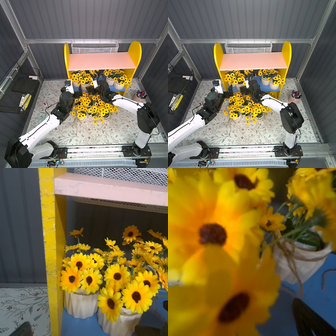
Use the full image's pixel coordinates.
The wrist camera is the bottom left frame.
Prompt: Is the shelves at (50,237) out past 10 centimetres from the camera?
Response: yes

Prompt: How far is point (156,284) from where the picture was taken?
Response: Depth: 18.5 centimetres.

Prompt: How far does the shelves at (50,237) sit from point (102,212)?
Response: Close to 36.7 centimetres.

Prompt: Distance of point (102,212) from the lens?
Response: Close to 47.1 centimetres.

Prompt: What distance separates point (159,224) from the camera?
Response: 49.7 centimetres or so.

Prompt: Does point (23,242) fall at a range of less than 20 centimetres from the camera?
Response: no

